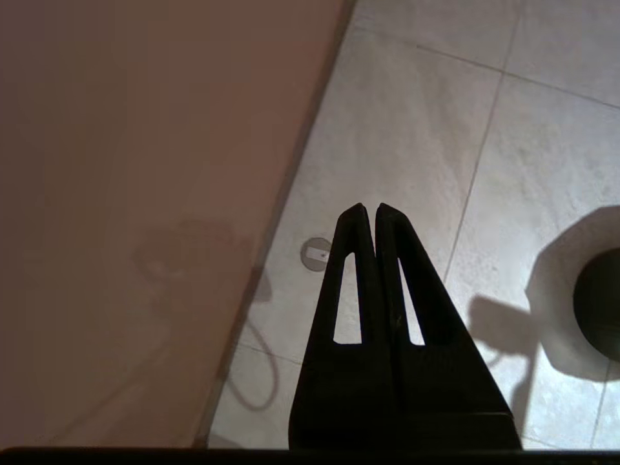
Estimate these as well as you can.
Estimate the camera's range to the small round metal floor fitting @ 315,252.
~73 centimeters

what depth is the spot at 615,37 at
~77 centimeters

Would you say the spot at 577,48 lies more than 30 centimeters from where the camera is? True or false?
True

